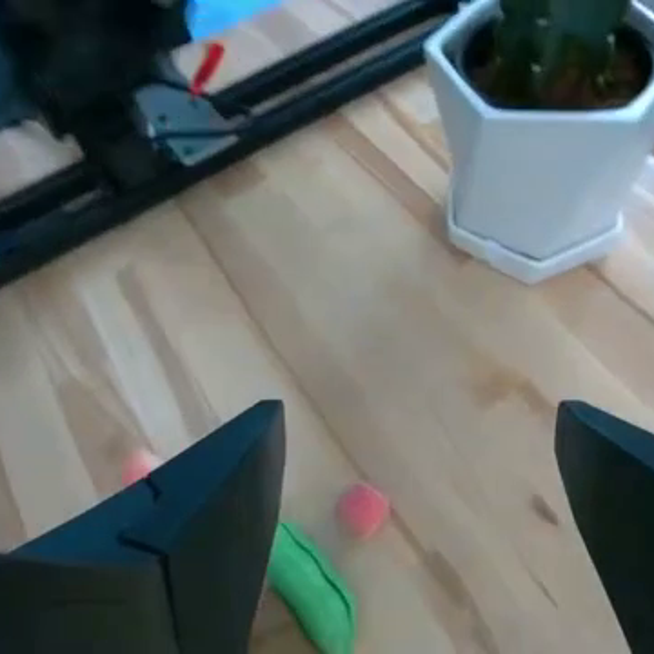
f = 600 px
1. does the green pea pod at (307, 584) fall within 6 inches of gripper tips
No.
